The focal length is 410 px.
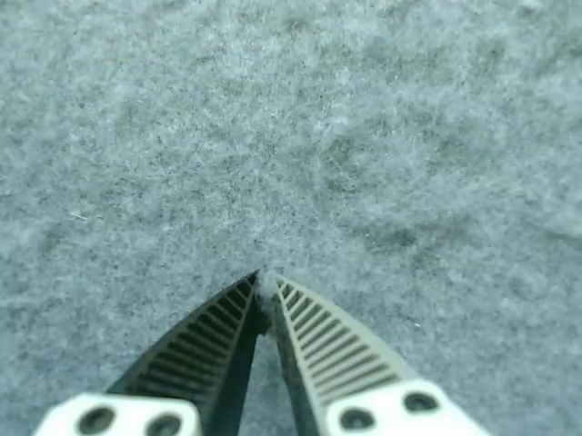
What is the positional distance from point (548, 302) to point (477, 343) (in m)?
0.025

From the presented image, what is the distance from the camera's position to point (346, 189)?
0.131 m

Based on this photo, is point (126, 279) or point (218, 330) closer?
point (218, 330)

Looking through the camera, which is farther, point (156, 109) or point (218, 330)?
point (156, 109)

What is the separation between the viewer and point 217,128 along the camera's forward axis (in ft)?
0.443

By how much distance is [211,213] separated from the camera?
132mm

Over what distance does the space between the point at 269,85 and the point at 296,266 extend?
0.060m

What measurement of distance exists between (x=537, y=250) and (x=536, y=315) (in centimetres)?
2.0

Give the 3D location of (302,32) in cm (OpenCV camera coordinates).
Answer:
(0.4, -6.1, 13.7)

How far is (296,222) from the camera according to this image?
0.131 meters

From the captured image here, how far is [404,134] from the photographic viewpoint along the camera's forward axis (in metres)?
0.132

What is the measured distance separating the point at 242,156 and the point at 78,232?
5.9 centimetres

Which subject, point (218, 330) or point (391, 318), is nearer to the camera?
point (218, 330)

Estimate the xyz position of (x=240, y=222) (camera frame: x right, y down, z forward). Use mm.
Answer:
(-16, 2, 132)

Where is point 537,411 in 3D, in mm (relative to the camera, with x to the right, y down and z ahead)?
(74, 58, 122)

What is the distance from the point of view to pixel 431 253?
0.419 feet

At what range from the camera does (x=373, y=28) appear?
0.136 metres

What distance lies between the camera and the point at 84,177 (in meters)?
0.136

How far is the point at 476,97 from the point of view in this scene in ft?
0.433

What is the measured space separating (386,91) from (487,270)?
0.212 ft

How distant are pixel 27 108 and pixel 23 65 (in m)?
0.016
